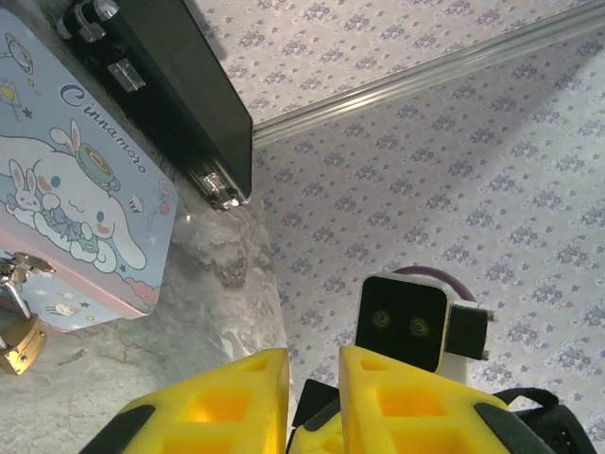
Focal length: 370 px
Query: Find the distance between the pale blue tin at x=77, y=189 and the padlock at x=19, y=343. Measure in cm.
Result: roughly 9.8 centimetres
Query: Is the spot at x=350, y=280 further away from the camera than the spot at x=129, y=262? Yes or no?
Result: Yes
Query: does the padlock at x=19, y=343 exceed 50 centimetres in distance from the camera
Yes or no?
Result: No
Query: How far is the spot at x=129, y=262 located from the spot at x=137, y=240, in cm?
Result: About 2.0 centimetres.
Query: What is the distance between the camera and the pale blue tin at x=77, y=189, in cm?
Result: That's 22.9 centimetres.
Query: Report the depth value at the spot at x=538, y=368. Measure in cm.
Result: Approximately 65.4 centimetres.
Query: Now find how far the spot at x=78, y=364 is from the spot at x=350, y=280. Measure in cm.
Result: approx 58.2 centimetres
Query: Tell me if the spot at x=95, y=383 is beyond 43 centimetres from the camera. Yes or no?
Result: No
